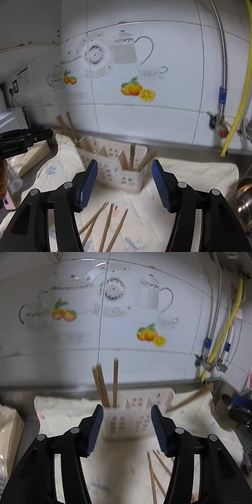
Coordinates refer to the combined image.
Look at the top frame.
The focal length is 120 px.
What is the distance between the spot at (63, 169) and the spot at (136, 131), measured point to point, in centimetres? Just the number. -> 32.0
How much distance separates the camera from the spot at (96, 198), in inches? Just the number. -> 12.4
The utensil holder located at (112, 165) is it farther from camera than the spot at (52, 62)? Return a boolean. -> False
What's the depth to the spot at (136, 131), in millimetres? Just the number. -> 393
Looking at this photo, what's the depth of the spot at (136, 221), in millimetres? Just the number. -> 242
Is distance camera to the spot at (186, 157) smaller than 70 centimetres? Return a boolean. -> True
